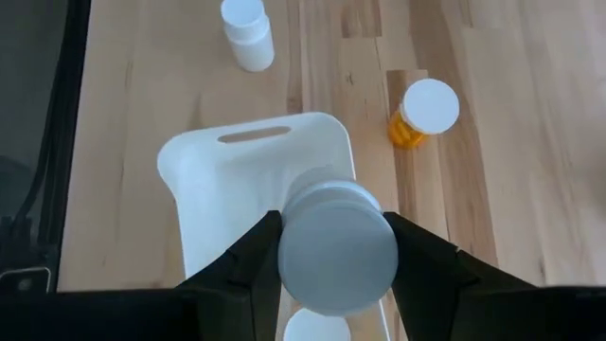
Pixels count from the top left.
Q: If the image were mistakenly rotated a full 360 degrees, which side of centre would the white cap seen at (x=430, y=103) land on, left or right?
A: Right
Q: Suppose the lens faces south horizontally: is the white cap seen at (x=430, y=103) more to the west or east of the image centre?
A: West
